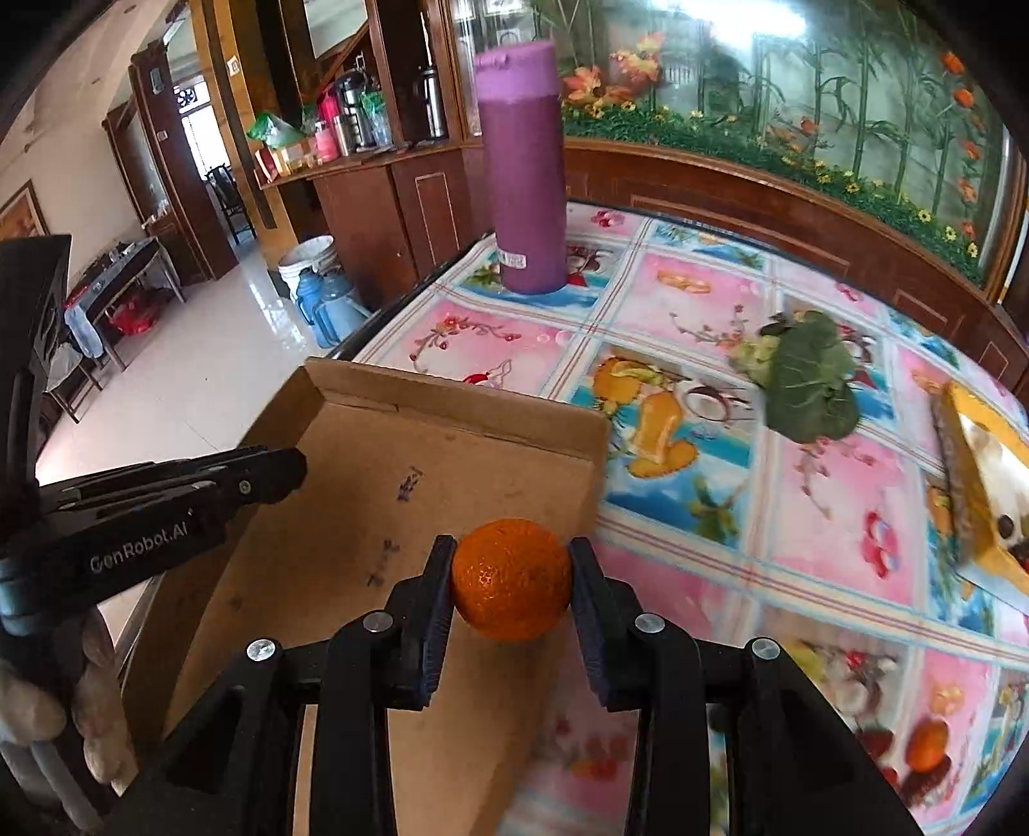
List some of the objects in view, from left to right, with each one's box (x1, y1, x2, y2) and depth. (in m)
cardboard box: [124, 360, 608, 836]; 0.227 m
cardboard box: [271, 138, 318, 176]; 1.154 m
white bucket: [278, 235, 339, 301]; 1.413 m
blue plastic jug: [296, 268, 340, 349]; 1.329 m
pink bottle: [314, 120, 340, 164]; 1.099 m
blue plastic jug: [316, 268, 370, 341]; 1.372 m
purple tumbler: [475, 41, 567, 295]; 0.288 m
green leafy vegetable: [765, 311, 859, 444]; 0.201 m

